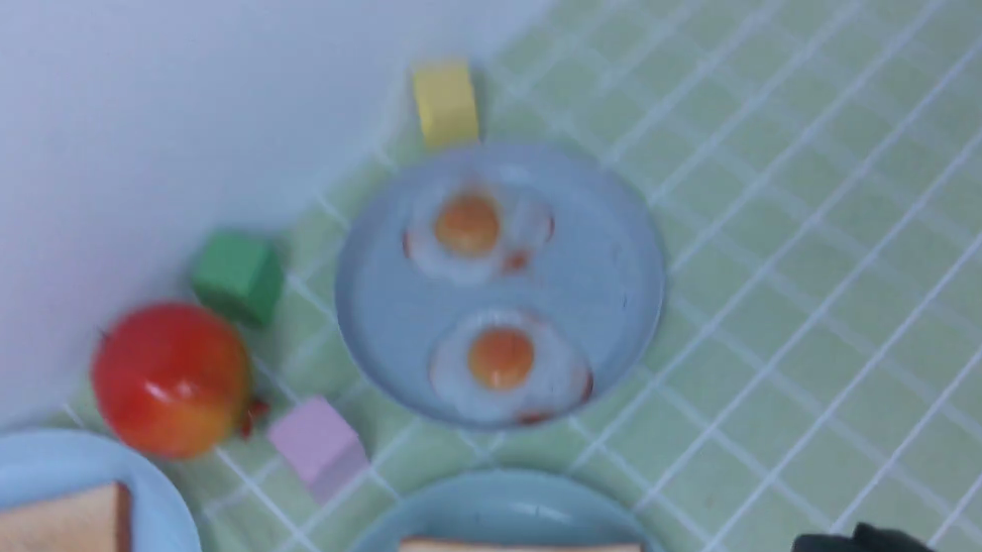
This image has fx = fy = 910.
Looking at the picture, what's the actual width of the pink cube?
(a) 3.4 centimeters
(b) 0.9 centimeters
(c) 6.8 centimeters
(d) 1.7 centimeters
a
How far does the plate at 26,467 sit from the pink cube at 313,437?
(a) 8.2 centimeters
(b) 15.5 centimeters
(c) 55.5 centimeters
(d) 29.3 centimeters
b
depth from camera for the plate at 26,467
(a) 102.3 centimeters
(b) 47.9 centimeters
b
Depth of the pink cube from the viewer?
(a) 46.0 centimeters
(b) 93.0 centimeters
a
